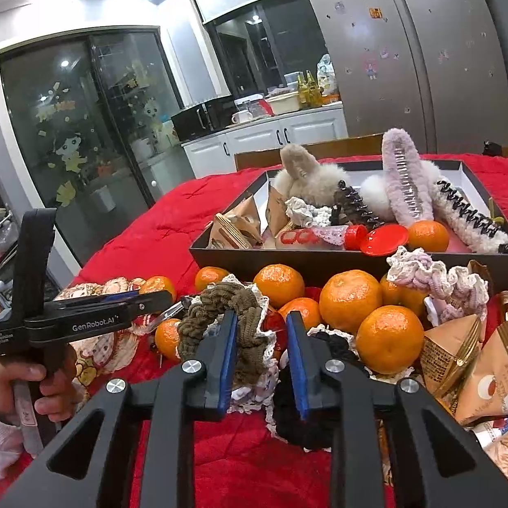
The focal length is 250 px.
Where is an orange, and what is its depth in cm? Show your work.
Pixel: (351, 294)
Endpoints: (327, 323), (370, 274)
Span in pixels = sqrt((370 - 327)^2 + (323 - 274)^2) = 65 px
Physical span ≈ 4.0 cm
Distance from the camera = focal length * physical span / span in pixels = 250 * 4.0 / 65 = 15.4 cm
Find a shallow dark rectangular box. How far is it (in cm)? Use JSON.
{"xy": [317, 266], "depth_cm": 19.5}
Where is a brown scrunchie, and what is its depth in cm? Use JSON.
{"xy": [225, 296], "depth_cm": 13.4}
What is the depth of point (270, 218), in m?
0.277
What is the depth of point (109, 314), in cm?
14.9
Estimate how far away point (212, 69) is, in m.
1.726
